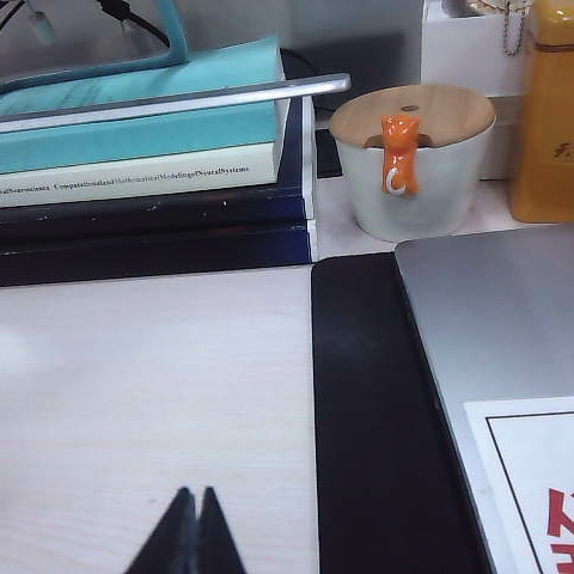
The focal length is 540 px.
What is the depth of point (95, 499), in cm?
24.9
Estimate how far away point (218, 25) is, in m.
0.551
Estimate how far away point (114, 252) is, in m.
0.387
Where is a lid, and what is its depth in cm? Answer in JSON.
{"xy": [455, 114], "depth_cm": 34.6}
